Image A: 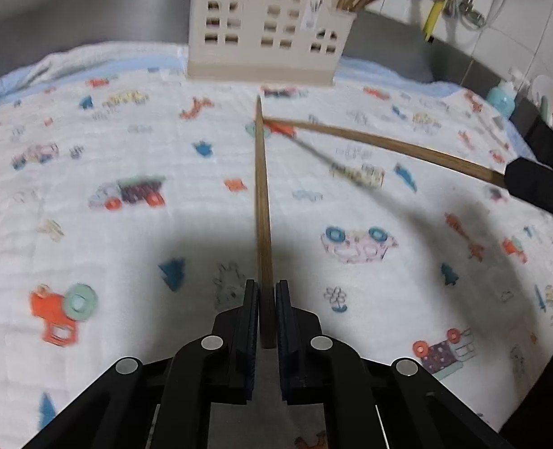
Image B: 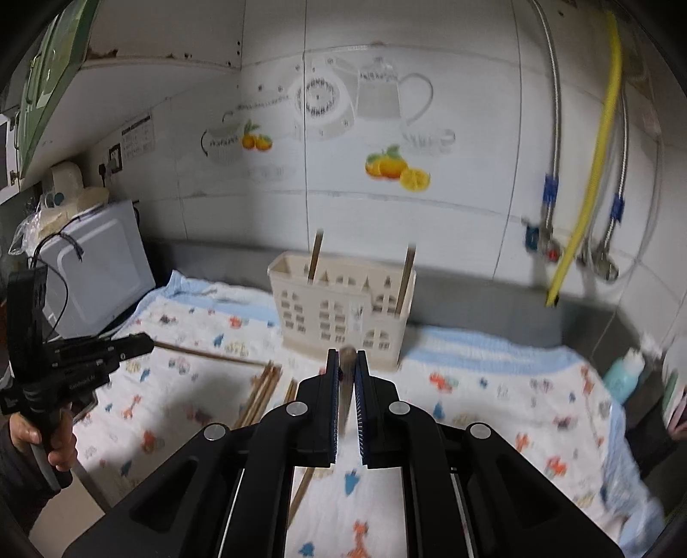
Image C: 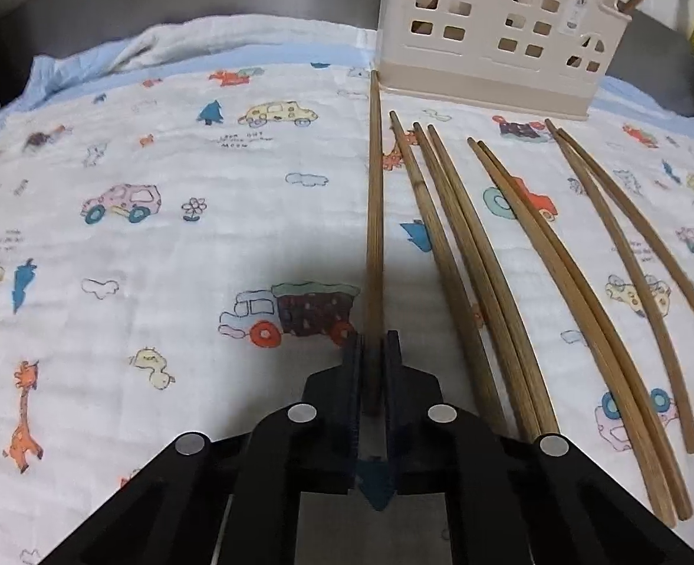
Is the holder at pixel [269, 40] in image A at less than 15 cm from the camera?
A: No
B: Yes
A: No
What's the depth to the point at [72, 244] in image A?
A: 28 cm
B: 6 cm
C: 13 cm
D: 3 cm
C: 13 cm
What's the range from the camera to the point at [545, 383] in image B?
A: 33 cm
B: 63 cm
A: 33 cm
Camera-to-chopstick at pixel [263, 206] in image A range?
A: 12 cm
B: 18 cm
B: 18 cm
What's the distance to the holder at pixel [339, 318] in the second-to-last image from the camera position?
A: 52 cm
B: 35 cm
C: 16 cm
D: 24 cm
B: 35 cm
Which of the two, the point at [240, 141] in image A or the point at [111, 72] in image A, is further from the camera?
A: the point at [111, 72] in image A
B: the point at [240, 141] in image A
A: the point at [111, 72] in image A
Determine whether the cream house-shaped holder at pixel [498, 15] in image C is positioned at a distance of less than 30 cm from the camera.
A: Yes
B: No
A: Yes
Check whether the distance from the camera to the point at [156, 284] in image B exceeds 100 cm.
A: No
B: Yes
A: No
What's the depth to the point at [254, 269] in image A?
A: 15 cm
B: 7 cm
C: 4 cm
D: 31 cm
A: 15 cm
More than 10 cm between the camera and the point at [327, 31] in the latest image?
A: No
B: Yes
B: Yes
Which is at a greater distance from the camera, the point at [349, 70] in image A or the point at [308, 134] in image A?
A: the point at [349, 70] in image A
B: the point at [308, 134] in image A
A: the point at [349, 70] in image A
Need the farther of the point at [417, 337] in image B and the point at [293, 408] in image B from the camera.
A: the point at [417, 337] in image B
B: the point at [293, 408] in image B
A: the point at [417, 337] in image B
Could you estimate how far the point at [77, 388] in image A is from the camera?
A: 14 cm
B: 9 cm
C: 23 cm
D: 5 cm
B: 9 cm
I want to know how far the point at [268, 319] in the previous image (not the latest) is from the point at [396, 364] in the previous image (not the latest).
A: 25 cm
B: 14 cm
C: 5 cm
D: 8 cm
A: 25 cm
